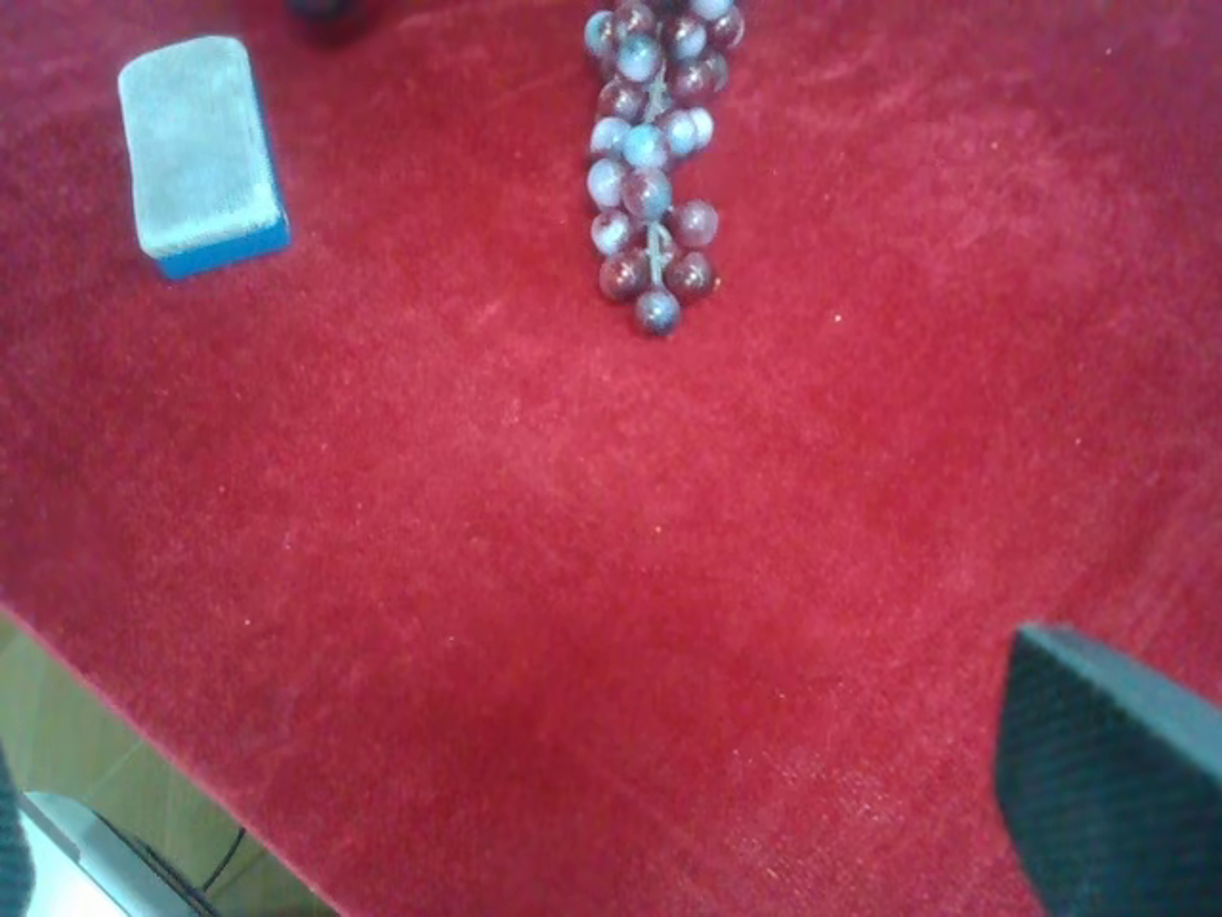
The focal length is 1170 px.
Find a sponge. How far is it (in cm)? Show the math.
Position in the image: (205, 191)
Opposite edges: (132, 171), (265, 139)
Apparent size = √((265 - 132)² + (171 - 139)²) = 137 px
Actual size ≈ 5.4 cm
Distance = focal length · actual size / apparent size = 1170 · 5.4 / 137 = 46.1 cm
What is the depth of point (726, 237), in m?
0.459
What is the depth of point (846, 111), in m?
0.489
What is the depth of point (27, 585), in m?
0.405
